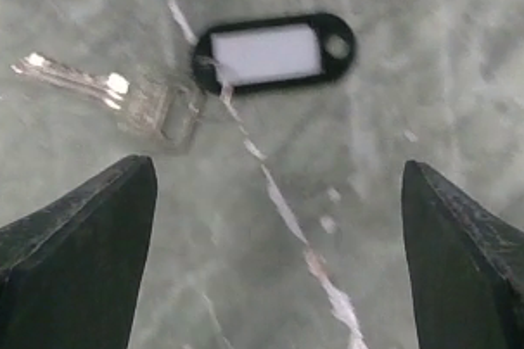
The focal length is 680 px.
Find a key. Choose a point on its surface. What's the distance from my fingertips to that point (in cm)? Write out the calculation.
Where the fingertips would meet: pixel (310, 178), depth ≈ 14.9 cm
Key: pixel (158, 109), depth ≈ 19.7 cm
Forward = object depth - fingertip depth = 19.7 - 14.9 = 4.8 cm
Right of the fingertips ≈ -4.4 cm
Down from the fingertips ≈ -1.4 cm
Straight-line distance = sqrt(forward^2 + right^2 + down^2) = sqrt(4.8^2 + (-4.4)^2 + (-1.4)^2) = 6.7 cm
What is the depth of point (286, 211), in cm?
20.0
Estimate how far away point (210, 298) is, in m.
0.20
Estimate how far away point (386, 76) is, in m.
0.20
